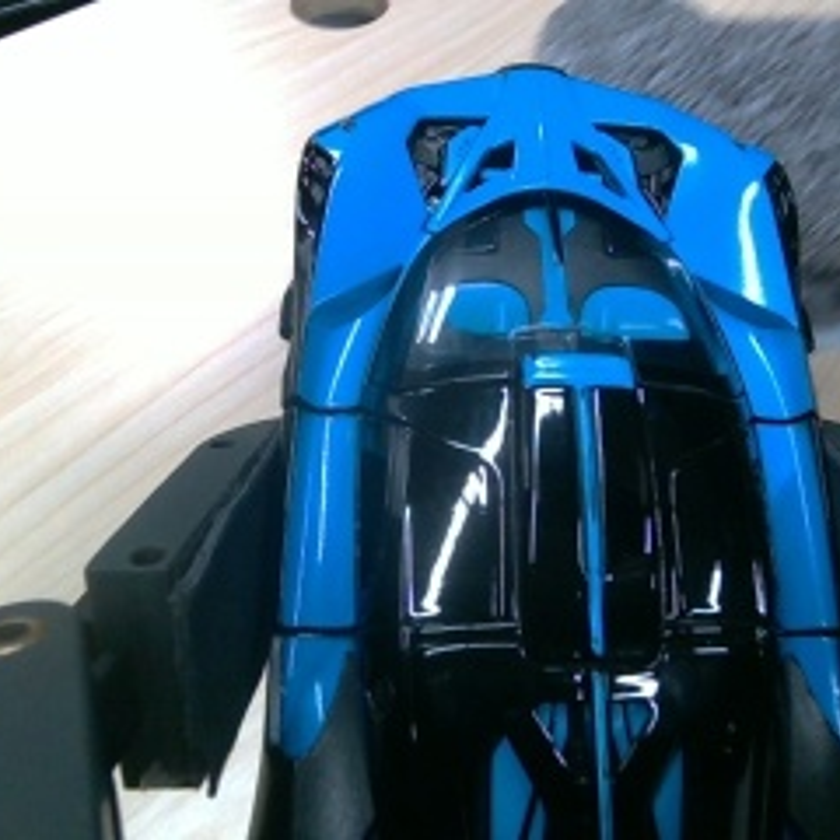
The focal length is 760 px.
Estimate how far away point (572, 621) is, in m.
0.076
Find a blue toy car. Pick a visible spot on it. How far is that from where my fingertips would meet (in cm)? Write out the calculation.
Where the fingertips would meet: pixel (531, 470), depth ≈ 11.4 cm
Blue toy car: pixel (561, 656), depth ≈ 7.5 cm
Ahead = object depth - fingertip depth = 7.5 - 11.4 = -3.9 cm
Right of the fingertips ≈ 0.0 cm
Down from the fingertips ≈ 1.6 cm
Distance = √(ahead² + right² + down²) = √((-3.9)² + 0.0² + 1.6²) = 4.2 cm
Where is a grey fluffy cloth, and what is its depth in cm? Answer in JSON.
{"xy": [834, 89], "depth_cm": 16.4}
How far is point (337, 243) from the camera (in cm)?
8.6
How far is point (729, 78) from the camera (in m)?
0.169
